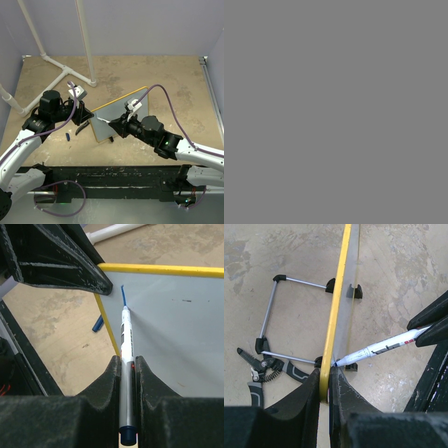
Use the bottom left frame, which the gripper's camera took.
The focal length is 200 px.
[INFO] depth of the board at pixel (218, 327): 16.2 cm
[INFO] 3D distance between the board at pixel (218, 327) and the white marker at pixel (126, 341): 7.8 cm
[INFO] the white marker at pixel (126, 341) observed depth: 16.1 cm
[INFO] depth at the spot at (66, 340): 45.0 cm
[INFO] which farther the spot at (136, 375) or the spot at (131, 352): the spot at (131, 352)
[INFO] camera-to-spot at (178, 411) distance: 3.7 cm
